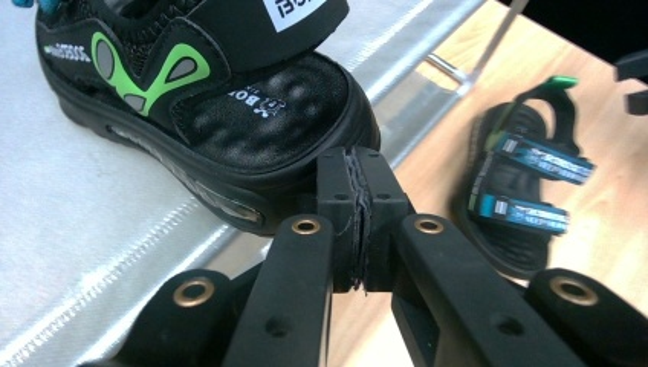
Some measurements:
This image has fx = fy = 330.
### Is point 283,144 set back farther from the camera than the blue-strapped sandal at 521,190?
No.

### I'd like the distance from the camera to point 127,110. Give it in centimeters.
About 13.3 cm.

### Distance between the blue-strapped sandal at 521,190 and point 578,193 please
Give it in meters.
Close to 0.091 m.

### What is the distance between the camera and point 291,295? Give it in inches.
It's roughly 2.3 in from the lens.

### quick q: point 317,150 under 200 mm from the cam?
Yes.

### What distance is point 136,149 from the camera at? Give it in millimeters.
The depth is 151 mm.

